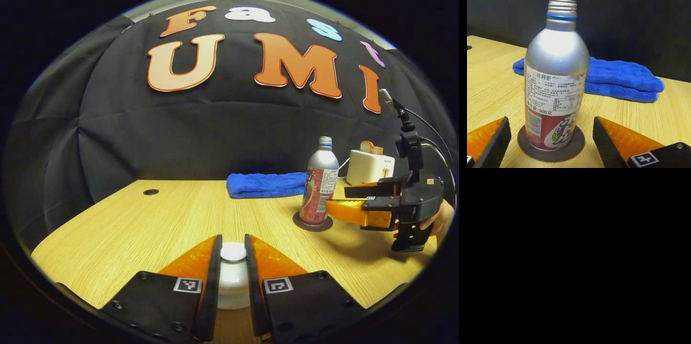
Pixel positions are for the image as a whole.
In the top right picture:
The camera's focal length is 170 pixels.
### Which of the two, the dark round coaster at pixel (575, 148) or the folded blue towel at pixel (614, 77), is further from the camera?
the folded blue towel

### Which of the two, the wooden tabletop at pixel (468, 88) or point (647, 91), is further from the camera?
point (647, 91)

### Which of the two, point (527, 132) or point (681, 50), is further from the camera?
point (681, 50)

